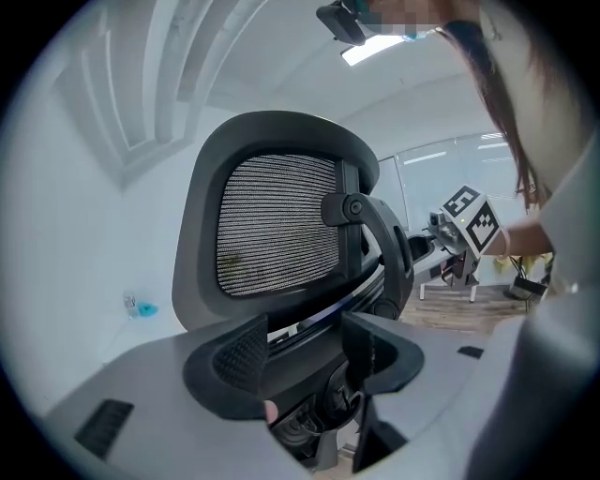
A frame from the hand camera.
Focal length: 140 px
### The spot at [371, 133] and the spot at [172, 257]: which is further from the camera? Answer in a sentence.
The spot at [371, 133] sits farther back.

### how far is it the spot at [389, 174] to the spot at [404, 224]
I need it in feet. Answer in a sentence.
It's about 3.1 feet.

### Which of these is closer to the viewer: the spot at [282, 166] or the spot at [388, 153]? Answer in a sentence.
The closer one is the spot at [282, 166].

